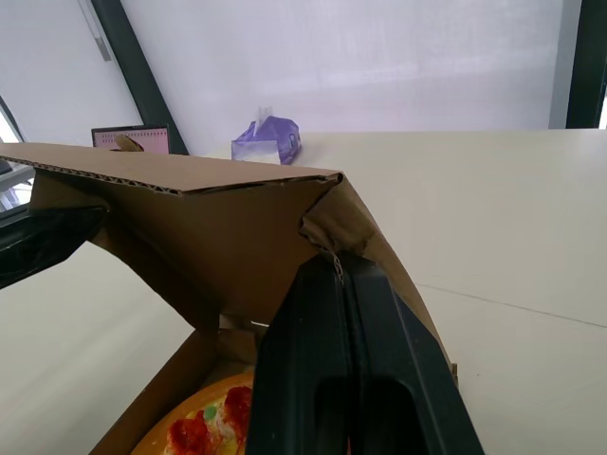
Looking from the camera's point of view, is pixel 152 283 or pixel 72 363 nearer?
pixel 152 283

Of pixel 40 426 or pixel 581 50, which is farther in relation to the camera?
pixel 581 50

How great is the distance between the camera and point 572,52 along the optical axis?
63.3 cm

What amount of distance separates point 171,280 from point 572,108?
0.768 metres

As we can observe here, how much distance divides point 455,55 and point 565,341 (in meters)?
0.652

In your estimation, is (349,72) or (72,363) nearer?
(72,363)

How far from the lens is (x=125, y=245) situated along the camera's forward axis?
0.717 ft

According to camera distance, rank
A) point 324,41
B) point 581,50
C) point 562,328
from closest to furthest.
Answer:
1. point 562,328
2. point 581,50
3. point 324,41

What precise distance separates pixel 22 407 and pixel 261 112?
53.2 centimetres

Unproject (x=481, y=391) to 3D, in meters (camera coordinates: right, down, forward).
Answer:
(0.116, 0.107, 0.241)

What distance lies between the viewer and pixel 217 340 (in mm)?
281

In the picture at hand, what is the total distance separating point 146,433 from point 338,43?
0.847 metres

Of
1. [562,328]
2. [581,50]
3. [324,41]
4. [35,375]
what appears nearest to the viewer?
[562,328]

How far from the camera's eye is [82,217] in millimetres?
194

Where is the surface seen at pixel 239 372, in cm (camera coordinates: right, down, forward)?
(-4.7, 10.7, 27.8)

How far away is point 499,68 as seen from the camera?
0.711 meters

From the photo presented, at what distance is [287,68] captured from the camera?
97.2cm

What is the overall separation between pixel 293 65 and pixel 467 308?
828mm

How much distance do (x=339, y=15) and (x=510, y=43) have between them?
1.167ft

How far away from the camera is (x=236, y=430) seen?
0.742ft

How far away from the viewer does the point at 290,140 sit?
26.05 inches

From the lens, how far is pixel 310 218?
0.087 m

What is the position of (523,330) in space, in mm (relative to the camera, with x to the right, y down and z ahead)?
(162, 75, 273)
